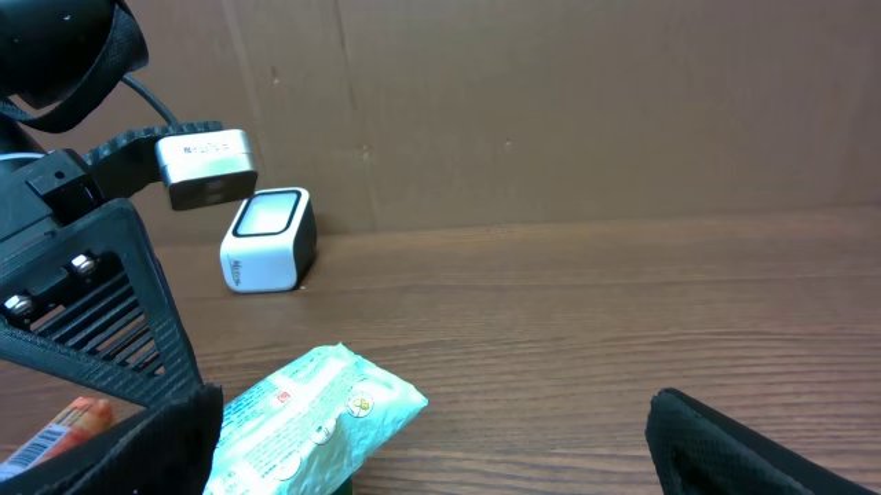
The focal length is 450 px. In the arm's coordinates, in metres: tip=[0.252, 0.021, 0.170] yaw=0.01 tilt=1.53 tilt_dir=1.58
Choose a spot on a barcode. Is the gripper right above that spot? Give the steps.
Barcode: pixel (29, 454)
Where the gripper would land: below the image
Error right in the image ≈ -0.259 m
Error up in the image ≈ 0.112 m
Image right, in the arm's axes = (cos(yaw), sin(yaw)) = (cos(0.01), sin(0.01)) = (1.000, 0.010)
Image up, in the arm's axes = (-sin(yaw), cos(yaw)) = (-0.010, 1.000)
Move = error right × image right + error up × image up = -0.259 × (1.000, 0.010) + 0.112 × (-0.010, 1.000) = (-0.260, 0.109) m
New position = tip + move = (0.252, 0.021) + (-0.260, 0.109) = (-0.008, 0.130) m
Length of the move = √((-0.260)² + 0.109²) = 0.282 m
Lined up (within 0.02 m)? 0.282 ≥ 0.02, so no
